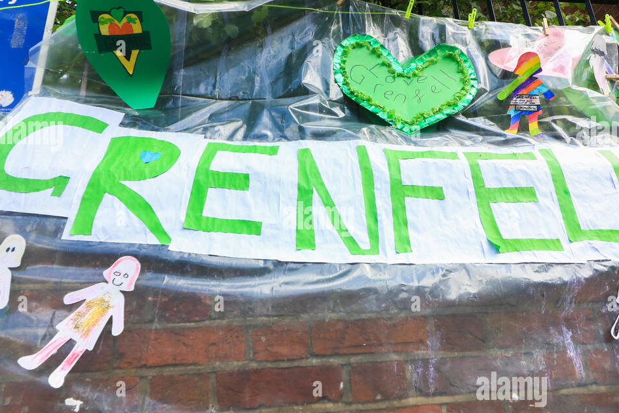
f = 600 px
The camera sees the pink paper figure at pixel (88, 318) at a depth of 100.3 centimetres.
The green paper heart at pixel (404, 82) sits 130.3 centimetres from the camera.
The camera depth at the clear plastic sheeting at pixel (295, 84) is 129.0 centimetres.
